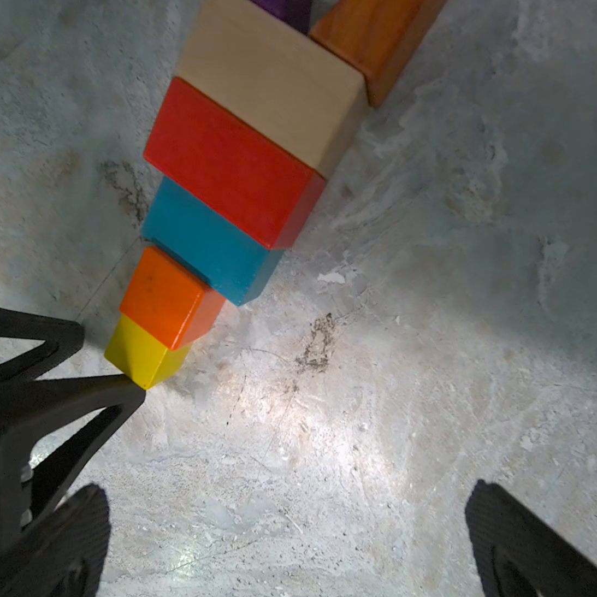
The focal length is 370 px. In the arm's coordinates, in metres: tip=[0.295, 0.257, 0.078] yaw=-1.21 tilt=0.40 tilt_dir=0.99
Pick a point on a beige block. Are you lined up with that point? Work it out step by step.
Beige block: at (277, 84)
Spot straight below the gripper: (324, 420)
Offset right in the image ≈ -0.013 m
Offset up in the image ≈ 0.118 m
Image right, in the arm's axes = (cos(yaw), sin(yaw)) = (cos(-1.21), sin(-1.21)) = (0.353, -0.936)
Image up, in the arm's axes = (-sin(yaw), cos(yaw)) = (0.936, 0.353)
Move = offset right * image right + offset up * image up = -0.013 * (0.353, -0.936) + 0.118 * (0.936, 0.353) = (0.106, 0.054) m
New position = tip + move = (0.295, 0.257) + (0.106, 0.054) = (0.401, 0.311) m
Distance to move = sqrt(0.106^2 + 0.054^2) = 0.119 m
Lined up (within 0.02 m)? 0.119 >= 0.02, so no
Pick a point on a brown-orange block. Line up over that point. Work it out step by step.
Brown-orange block: at (374, 38)
Spot straight below the gripper: (324, 420)
Offset right in the image ≈ 0.017 m
Offset up in the image ≈ 0.129 m
Image right, in the arm's axes = (cos(yaw), sin(yaw)) = (cos(-1.21), sin(-1.21)) = (0.353, -0.936)
Image up, in the arm's axes = (-sin(yaw), cos(yaw)) = (0.936, 0.353)
Move = offset right * image right + offset up * image up = 0.017 * (0.353, -0.936) + 0.129 * (0.936, 0.353) = (0.127, 0.030) m
New position = tip + move = (0.295, 0.257) + (0.127, 0.030) = (0.422, 0.287) m
Distance to move = sqrt(0.127^2 + 0.030^2) = 0.130 m
Lined up already (within 0.02 m)? 0.130 >= 0.02, so no
